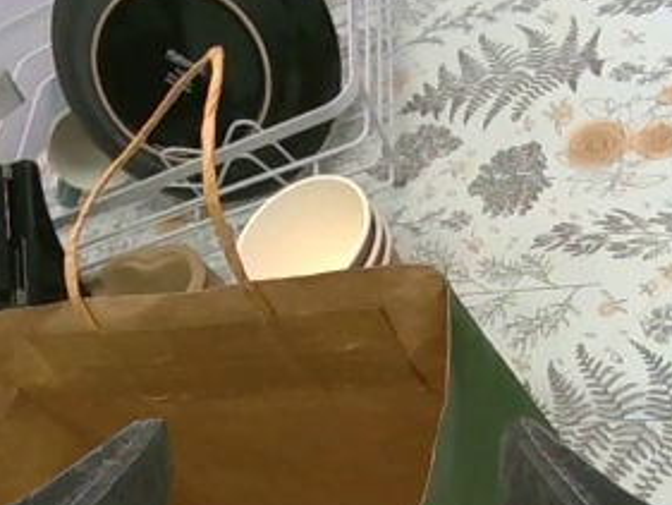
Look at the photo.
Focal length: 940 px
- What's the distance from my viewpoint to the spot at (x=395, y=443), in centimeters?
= 35.3
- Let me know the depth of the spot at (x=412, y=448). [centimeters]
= 35.2
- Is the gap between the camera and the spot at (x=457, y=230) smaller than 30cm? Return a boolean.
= false
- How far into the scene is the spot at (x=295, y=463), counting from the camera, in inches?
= 15.2
